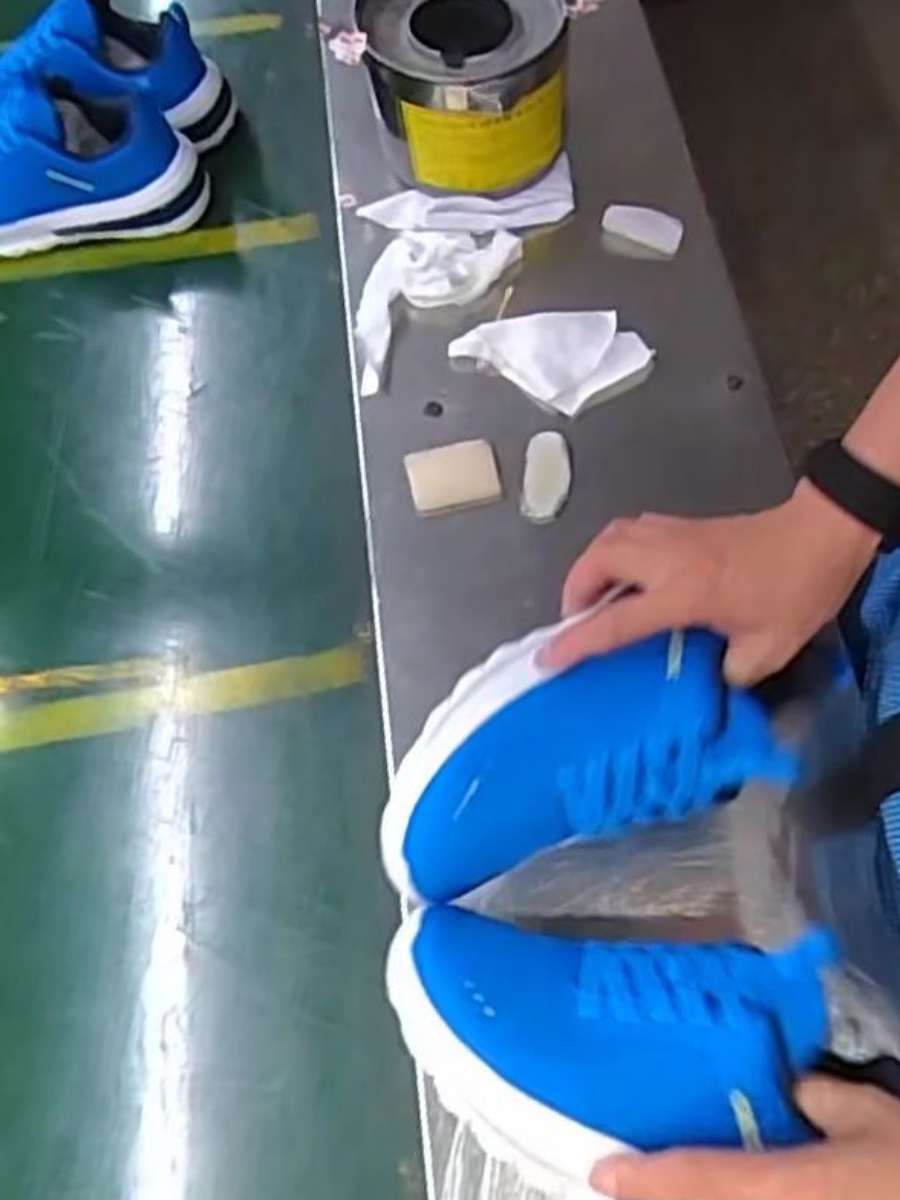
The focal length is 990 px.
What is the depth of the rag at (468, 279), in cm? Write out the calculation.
Edges: (354, 356), (569, 161)
True size ≈ 20.7 cm
Size in pixels = √((569 - 354)² + (356 - 161)²) = 290 px
Depth = focal length · true size / size in pixels = 990 · 20.7 / 290 = 70.7 cm
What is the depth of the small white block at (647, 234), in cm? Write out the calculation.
Edges: (600, 224), (682, 238)
True size ≈ 6.1 cm
Size in pixels = √((682 - 600)² + (238 - 224)²) = 83 px
Depth = focal length · true size / size in pixels = 990 · 6.1 / 83 = 72.8 cm
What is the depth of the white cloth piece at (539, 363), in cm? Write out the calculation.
Edges: (447, 355), (655, 355)
True size ≈ 14.1 cm
Size in pixels = 655 - 447 = 208 px
Depth = focal length · true size / size in pixels = 990 · 14.1 / 208 = 67.1 cm
